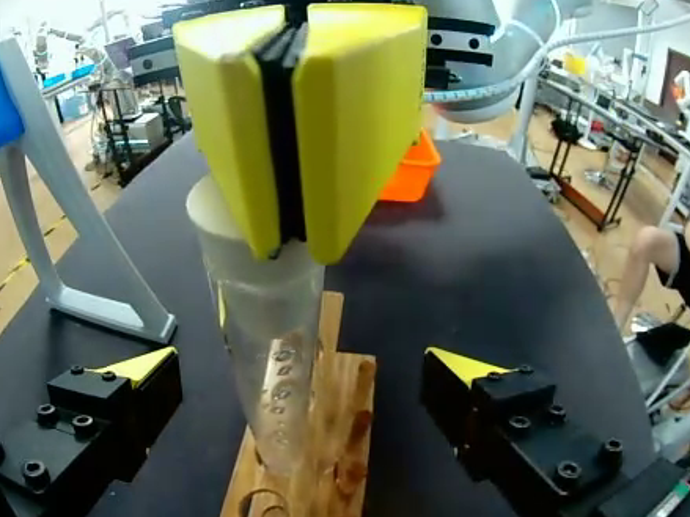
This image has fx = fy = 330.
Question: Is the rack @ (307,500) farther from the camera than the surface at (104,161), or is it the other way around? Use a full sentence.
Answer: Of the rack @ (307,500) and the surface at (104,161), the one farther from the camera is the surface at (104,161).

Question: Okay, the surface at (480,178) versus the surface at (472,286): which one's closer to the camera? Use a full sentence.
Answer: Measured from the camera, the closer of the surface at (480,178) and the surface at (472,286) is the surface at (472,286).

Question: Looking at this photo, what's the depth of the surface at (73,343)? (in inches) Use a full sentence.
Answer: The surface at (73,343) lies at roughly 9.3 inches from the camera.

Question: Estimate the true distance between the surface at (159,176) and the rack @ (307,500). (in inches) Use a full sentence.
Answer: A string stretched from the surface at (159,176) to the rack @ (307,500) would measure 19.7 inches.

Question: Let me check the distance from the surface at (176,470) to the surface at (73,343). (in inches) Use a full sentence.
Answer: As the crow flies, the surface at (176,470) to the surface at (73,343) is 6.6 inches.

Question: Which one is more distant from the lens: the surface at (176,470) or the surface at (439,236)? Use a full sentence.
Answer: In this photo, of the surface at (176,470) and the surface at (439,236), the more distant one is the surface at (439,236).

